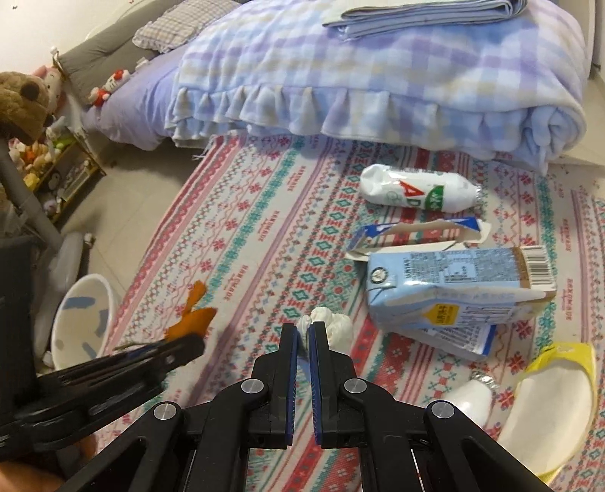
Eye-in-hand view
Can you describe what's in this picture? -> Black gripper jaws reach over a patterned mat strewn with empty packaging, with a bed covered in a checked blanket and some stuffed toys behind it.
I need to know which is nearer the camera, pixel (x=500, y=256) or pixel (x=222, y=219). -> Pixel (x=500, y=256)
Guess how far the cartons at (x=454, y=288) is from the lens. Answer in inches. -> About 5.3in
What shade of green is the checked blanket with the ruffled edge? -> It's not green; it's blue, purple and white.
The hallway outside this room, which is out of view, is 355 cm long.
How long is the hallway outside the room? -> The hallway is 355 cm long.
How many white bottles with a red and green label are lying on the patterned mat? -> One.
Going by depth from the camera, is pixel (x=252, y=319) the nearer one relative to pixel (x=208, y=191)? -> Yes
